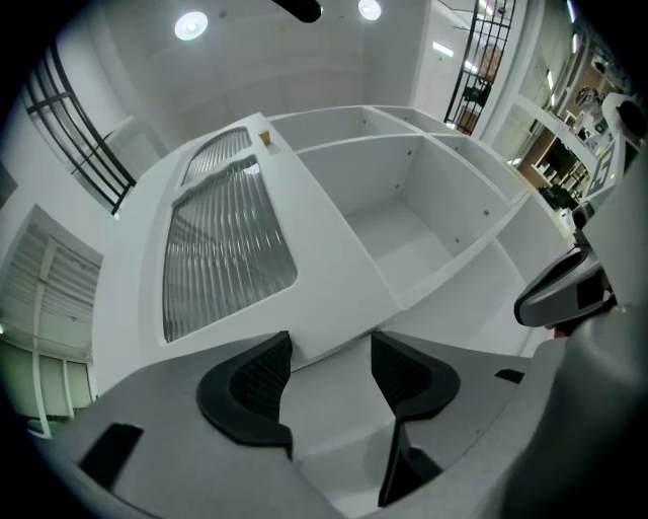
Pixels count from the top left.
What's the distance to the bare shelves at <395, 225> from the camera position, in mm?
467 mm
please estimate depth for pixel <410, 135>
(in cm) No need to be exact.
32 cm
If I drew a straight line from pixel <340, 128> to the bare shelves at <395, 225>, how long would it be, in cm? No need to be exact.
45 cm
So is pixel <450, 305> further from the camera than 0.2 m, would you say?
yes
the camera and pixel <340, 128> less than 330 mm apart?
no
